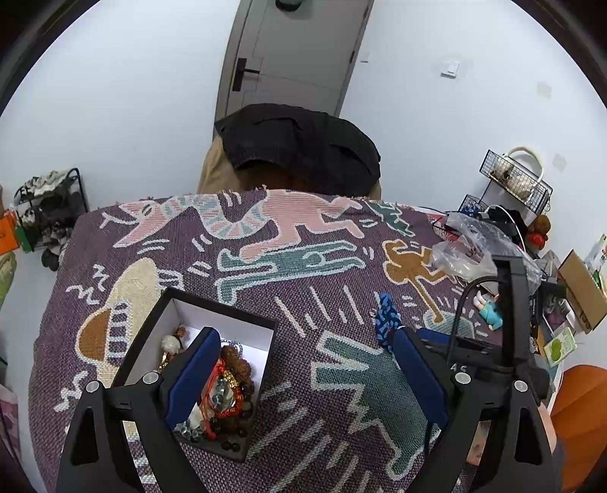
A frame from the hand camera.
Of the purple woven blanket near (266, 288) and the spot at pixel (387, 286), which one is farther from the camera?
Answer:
The spot at pixel (387, 286).
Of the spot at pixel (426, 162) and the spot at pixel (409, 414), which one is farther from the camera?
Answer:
The spot at pixel (426, 162).
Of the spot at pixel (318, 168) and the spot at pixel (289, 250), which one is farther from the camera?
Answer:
The spot at pixel (318, 168).
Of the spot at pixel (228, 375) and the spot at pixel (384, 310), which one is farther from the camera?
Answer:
The spot at pixel (384, 310).
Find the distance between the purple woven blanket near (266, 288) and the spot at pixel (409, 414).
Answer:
22 cm.
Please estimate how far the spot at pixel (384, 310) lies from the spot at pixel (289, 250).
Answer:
16 cm.
